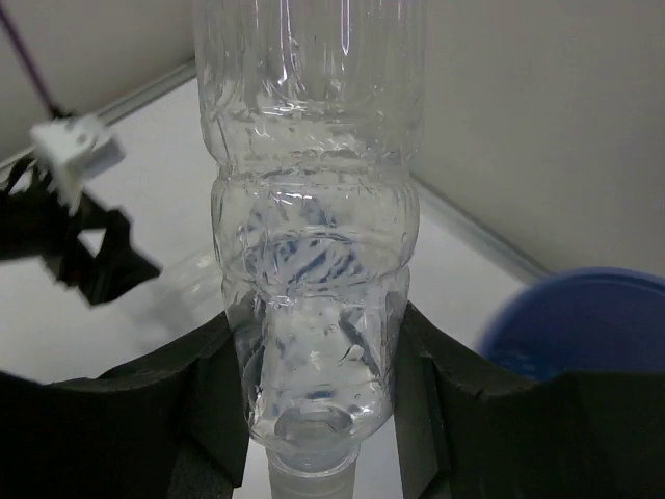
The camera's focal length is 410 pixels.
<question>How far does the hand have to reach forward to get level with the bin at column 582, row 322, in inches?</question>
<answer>3.3 in</answer>
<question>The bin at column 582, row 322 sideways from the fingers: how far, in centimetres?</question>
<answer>Right 19.9 cm</answer>
